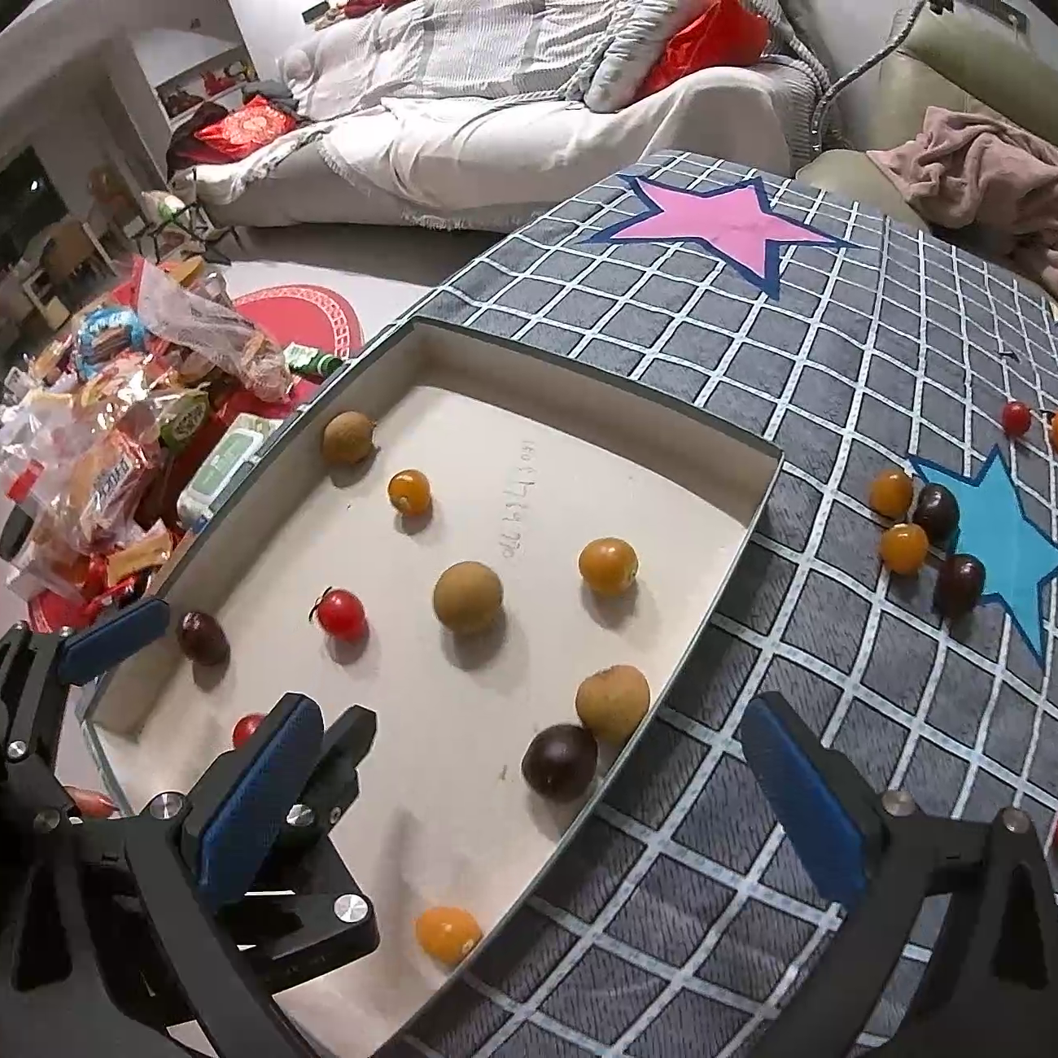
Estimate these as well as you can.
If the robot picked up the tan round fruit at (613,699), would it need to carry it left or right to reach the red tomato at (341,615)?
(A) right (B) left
B
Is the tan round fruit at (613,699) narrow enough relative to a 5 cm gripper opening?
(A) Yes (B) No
A
